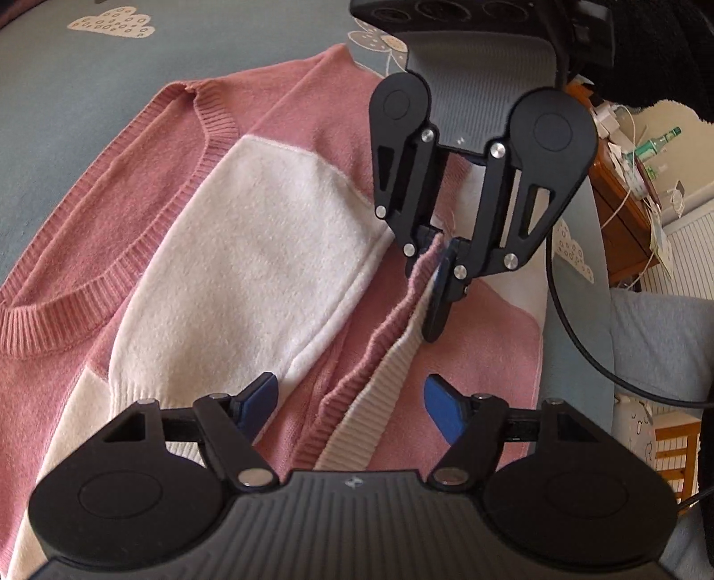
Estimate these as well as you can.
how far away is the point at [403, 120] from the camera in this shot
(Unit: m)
0.174 m
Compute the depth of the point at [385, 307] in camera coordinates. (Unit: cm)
21.0 cm
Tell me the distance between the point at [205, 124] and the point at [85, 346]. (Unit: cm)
16.4 cm
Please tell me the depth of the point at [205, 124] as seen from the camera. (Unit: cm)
19.3 cm
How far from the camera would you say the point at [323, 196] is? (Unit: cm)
20.4 cm
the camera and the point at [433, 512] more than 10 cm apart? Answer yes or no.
no
